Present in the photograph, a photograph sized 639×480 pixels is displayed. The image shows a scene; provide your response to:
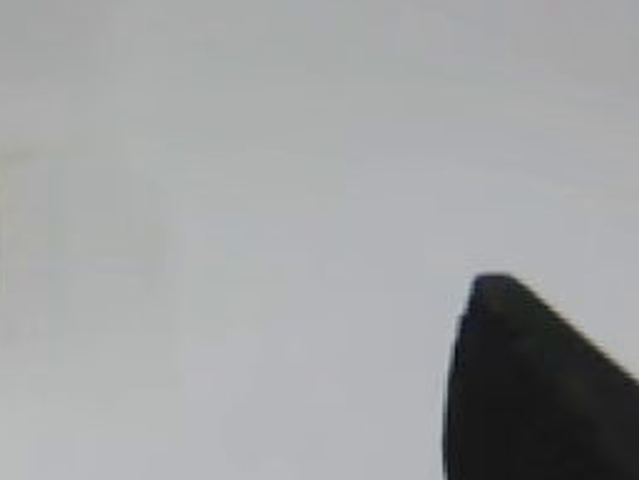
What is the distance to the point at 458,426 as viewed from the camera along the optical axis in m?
0.123

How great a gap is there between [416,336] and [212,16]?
12.5cm

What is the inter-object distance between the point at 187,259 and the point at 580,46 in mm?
136

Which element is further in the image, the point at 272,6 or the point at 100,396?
the point at 272,6

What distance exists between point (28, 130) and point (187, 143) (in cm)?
4.9

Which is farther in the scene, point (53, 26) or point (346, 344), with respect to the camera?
point (53, 26)

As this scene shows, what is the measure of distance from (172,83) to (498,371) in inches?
10.69

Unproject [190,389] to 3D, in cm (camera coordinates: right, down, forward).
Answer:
(-3.3, 3.8, 31.7)

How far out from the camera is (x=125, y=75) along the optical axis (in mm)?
369

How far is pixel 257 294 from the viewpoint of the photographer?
1.086 feet

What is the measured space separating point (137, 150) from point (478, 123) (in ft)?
0.327

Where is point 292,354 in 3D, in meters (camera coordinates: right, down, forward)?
(-0.007, 0.030, 0.322)

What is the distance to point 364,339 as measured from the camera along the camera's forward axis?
324mm

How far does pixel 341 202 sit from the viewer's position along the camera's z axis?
34.6 cm

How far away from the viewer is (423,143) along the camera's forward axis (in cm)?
35.6

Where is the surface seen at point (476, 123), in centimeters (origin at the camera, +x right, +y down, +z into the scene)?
(4.5, -3.4, 36.0)

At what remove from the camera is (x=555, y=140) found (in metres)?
0.356

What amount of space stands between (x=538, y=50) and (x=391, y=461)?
0.450 ft

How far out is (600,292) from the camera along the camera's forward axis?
33.1 cm

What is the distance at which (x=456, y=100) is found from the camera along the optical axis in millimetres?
363
